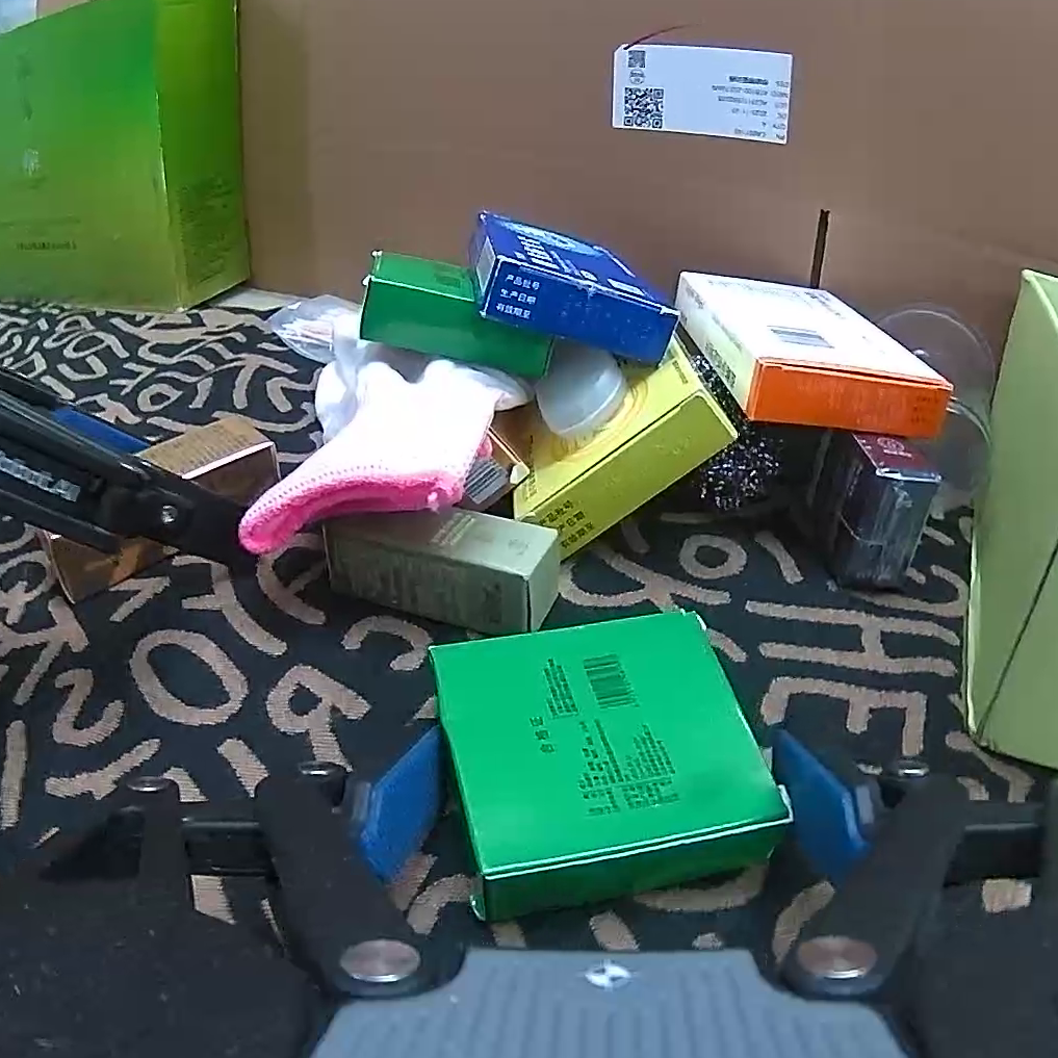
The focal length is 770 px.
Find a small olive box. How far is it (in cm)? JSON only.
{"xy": [441, 567], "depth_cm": 19.2}
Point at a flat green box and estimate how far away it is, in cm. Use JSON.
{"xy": [602, 765], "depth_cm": 12.8}
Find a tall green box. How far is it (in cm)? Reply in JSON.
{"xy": [98, 146], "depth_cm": 34.4}
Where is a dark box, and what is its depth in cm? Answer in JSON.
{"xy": [878, 510], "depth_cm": 21.2}
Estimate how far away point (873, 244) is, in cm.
29.7
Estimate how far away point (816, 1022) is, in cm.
4.8
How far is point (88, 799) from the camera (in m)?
0.14
